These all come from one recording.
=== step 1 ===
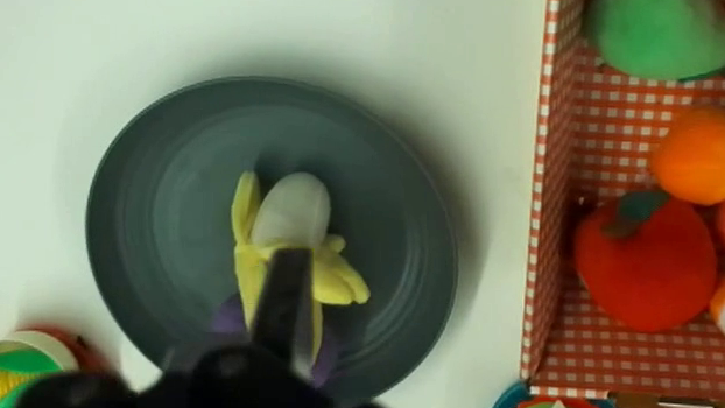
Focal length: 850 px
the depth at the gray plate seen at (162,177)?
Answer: 0.593 m
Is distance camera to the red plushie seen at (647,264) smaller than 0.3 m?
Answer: No
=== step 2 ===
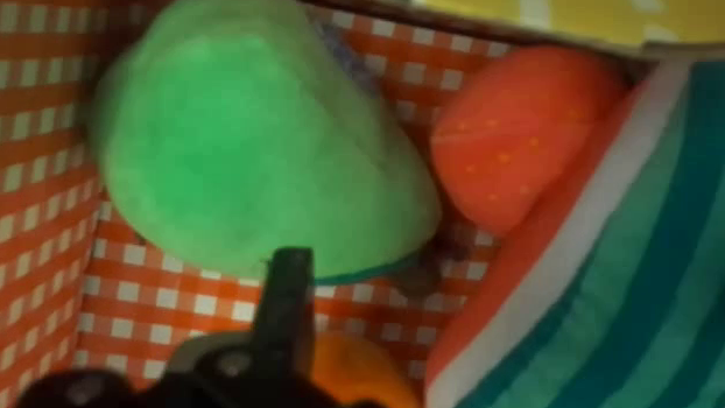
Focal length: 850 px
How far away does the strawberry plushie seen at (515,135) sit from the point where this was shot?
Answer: 0.191 m
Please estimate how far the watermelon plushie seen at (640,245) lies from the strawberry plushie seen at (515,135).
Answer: 0.046 m
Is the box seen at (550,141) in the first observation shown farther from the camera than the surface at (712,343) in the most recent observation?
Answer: Yes
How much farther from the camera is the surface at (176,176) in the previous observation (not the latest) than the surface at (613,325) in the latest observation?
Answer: 0.436 m
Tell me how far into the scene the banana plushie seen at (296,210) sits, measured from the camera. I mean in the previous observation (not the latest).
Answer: 0.544 m
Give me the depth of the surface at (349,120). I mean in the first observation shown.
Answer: 0.548 m
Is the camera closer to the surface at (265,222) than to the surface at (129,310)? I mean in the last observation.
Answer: Yes
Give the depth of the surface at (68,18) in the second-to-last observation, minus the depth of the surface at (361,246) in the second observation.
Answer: 0.374 m
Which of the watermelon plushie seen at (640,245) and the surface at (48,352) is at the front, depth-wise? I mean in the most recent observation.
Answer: The watermelon plushie seen at (640,245)
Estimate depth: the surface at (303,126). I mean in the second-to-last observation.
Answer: 0.562 m
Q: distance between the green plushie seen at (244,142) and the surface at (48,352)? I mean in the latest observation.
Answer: 0.090 m
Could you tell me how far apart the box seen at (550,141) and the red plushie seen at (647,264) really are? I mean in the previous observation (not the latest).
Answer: 0.097 m
